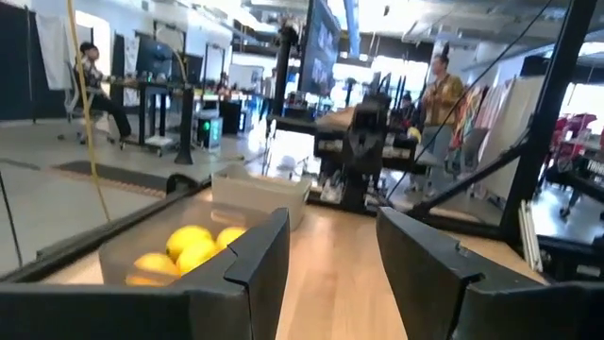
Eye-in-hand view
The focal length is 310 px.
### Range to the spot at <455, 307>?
It's roughly 0.06m from the lens.

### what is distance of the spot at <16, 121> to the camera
4.21m or so.

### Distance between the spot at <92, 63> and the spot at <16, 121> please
Approximately 1.41m.

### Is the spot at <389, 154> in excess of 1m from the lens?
No.

